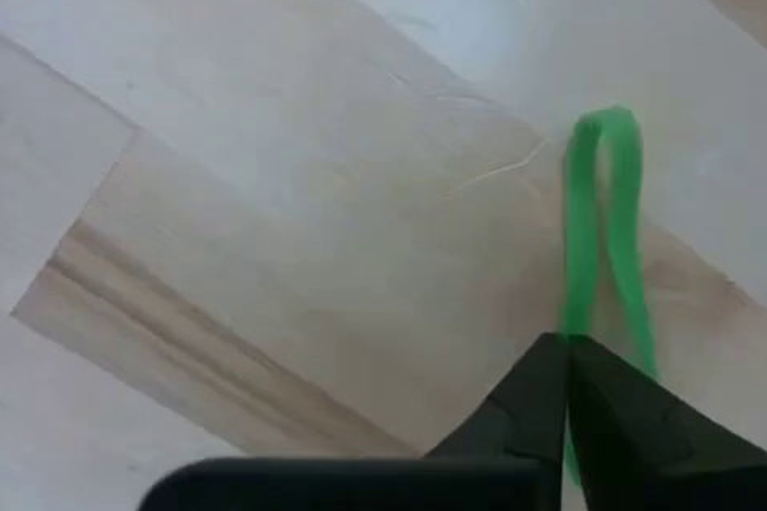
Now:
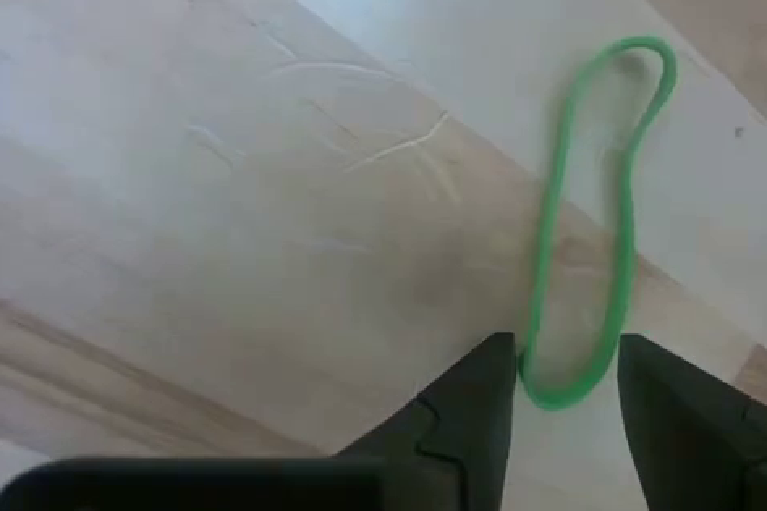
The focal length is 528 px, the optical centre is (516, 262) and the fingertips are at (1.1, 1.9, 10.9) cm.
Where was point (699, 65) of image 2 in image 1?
out of view
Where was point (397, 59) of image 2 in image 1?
[498, 93]
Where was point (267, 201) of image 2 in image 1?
[382, 216]
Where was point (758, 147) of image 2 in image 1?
out of view
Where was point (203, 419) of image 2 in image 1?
[319, 408]
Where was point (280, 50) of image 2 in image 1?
[400, 86]
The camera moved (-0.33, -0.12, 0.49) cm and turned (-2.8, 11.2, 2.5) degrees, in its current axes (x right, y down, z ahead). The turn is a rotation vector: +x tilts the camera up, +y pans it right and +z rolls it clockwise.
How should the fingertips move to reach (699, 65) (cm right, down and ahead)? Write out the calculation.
Same point in image 1: out of view, so can't triangulate
Depth by eye ≈ 11.5 cm
Right of the camera = (x - centre x) · depth / focal length = (699 - 516) · 11.5 / 528 = 4.0 cm
Down from the camera = (y - centre y) · depth / focal length = (65 - 262) · 11.5 / 528 = -4.3 cm
From the fingertips = (right, down, depth) - fingertips = (4.0, -4.3, 11.5) - (1.1, 1.9, 10.9) = (2.9, -6.2, 0.6) cm
Is that point where the fingertips would close? no
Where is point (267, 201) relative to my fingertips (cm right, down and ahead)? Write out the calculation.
Same point in image 1: (382, 216)
Lens distortion: small
Corrected for the turn = (382, 216) rotated by (2.8, -11.2, -2.5) degrees = (261, 194)
Disparity in y = 194 - 201 = -7 px, too small to triangulate
Depth by eye ≈ 9.3 cm
Right of the camera = (x - centre x) · depth / focal length = (267 - 516) · 9.3 / 528 = -4.4 cm
Down from the camera = (y - centre y) · depth / focal length = (201 - 262) · 9.3 / 528 = -1.1 cm
From the fingertips = (right, down, depth) - fingertips = (-4.4, -1.1, 9.3) - (1.1, 1.9, 10.9) = (-5.5, -3.0, -1.6) cm
Is that point where the fingertips would close? no
